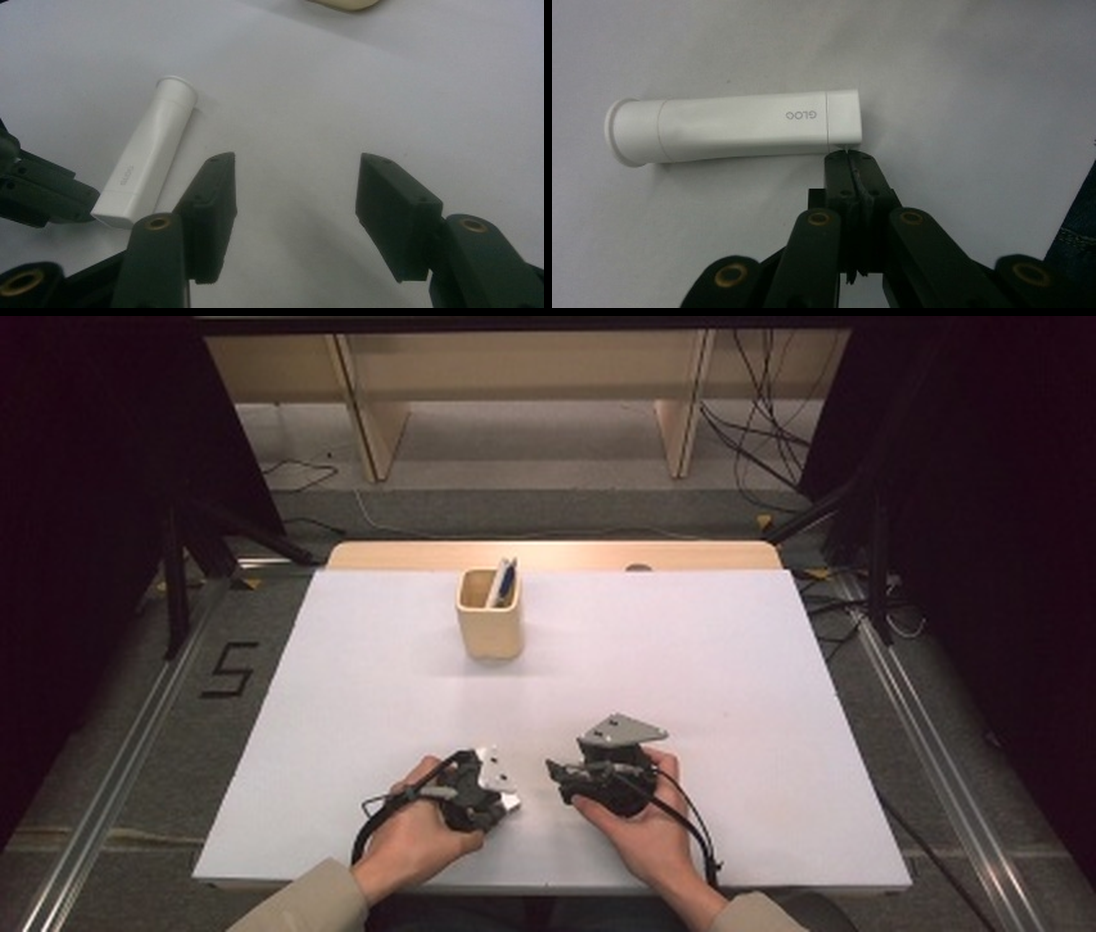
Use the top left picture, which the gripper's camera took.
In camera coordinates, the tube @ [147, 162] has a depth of 6 inches.
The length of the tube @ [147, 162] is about 4 inches.
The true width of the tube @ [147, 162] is 1 inch.
